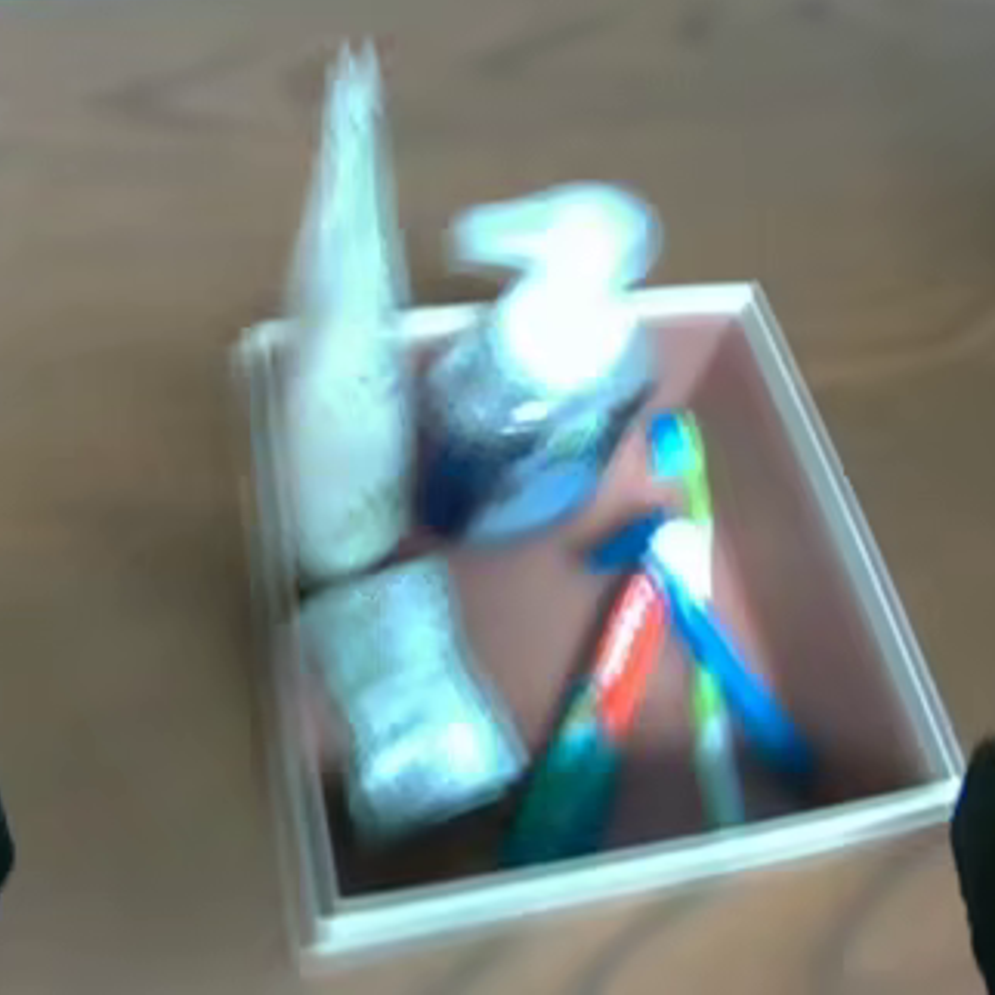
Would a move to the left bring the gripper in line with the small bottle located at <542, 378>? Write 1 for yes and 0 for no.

0

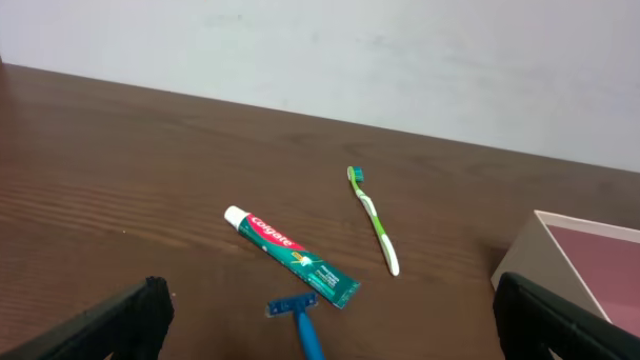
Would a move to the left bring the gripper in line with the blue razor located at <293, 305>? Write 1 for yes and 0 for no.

1

